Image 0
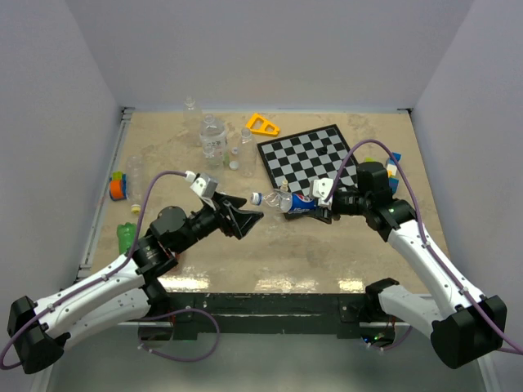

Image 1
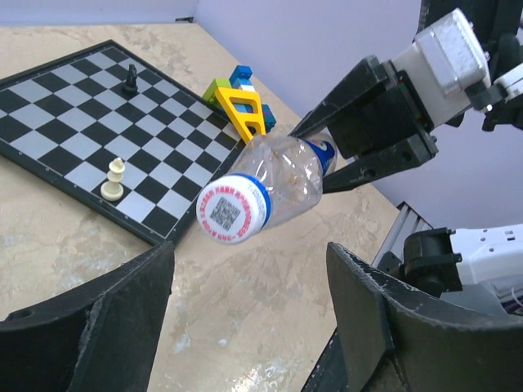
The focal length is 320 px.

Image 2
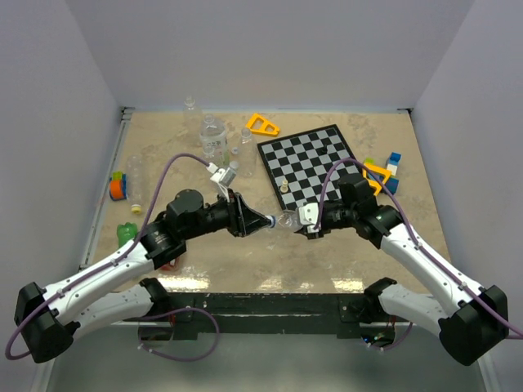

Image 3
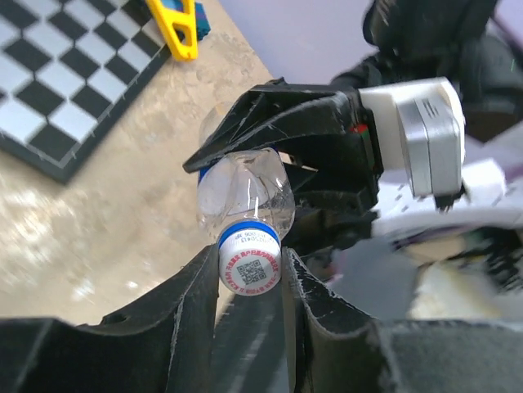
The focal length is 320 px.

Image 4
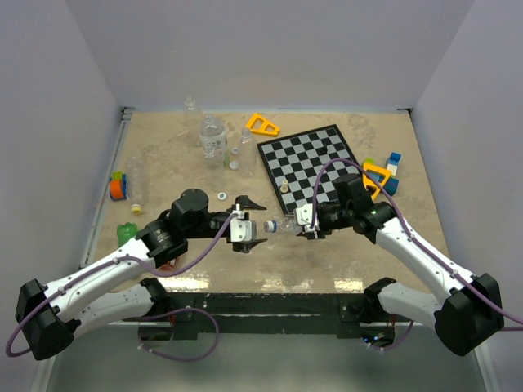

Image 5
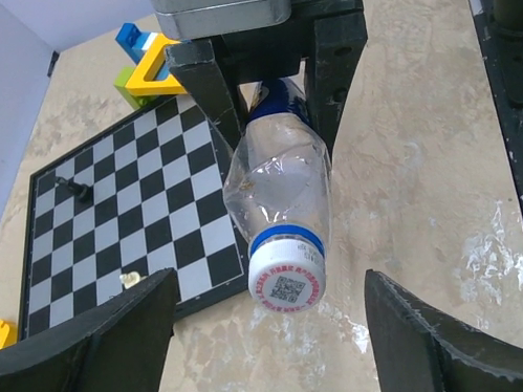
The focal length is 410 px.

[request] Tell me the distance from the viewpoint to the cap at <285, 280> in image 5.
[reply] The camera is 149 mm from the cap at <285, 280> in image 5.
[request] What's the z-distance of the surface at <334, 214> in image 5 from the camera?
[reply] 398 mm.
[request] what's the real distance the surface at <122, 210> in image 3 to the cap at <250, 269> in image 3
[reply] 277 mm or so.
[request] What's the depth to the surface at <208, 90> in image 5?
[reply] Estimated at 194 mm.
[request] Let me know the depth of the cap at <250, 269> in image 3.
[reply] About 137 mm from the camera.
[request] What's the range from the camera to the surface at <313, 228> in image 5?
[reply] Roughly 166 mm from the viewpoint.
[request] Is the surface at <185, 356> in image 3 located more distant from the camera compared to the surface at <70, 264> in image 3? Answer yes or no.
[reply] no
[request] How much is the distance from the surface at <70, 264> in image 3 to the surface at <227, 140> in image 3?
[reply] Close to 210 mm.
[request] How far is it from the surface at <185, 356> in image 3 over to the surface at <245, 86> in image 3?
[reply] My estimate is 598 mm.
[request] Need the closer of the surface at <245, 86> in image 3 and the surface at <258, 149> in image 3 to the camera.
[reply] Going with the surface at <258, 149> in image 3.
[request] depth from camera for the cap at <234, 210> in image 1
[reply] Somewhere near 136 mm.
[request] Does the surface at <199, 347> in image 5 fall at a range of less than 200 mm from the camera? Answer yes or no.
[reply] no
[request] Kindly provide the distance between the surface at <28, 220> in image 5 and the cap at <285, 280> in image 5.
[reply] Around 552 mm.
